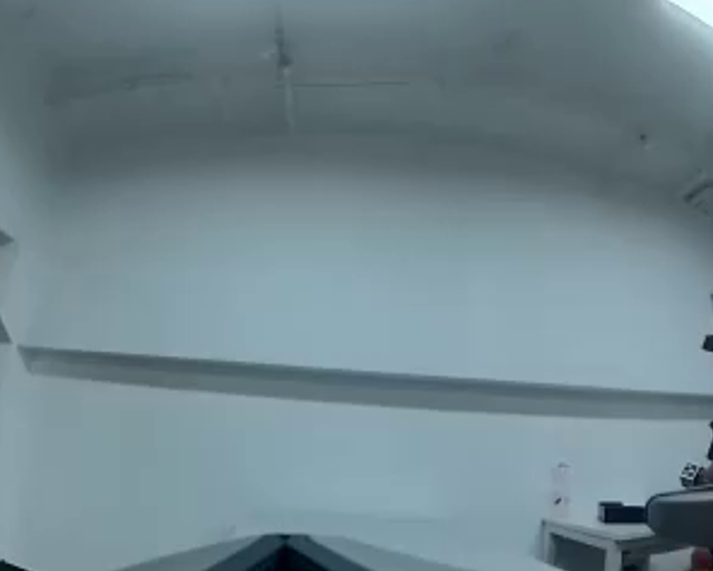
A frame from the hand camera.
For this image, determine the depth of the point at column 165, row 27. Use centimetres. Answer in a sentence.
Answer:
The depth of the point at column 165, row 27 is 171.6 cm.
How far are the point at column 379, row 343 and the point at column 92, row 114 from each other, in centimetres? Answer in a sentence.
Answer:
The 3D distance between the point at column 379, row 343 and the point at column 92, row 114 comes to 233.3 cm.
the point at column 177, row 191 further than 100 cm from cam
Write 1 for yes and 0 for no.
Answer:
1
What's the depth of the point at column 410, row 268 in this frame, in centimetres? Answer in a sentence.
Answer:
The point at column 410, row 268 sits 192.0 cm from the camera.
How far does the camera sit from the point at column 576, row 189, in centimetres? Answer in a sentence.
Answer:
The point at column 576, row 189 appears at a camera distance of 229.0 cm.
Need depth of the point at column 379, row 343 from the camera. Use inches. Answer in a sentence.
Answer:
From the viewpoint of this photo, the point at column 379, row 343 is 68.5 in away.
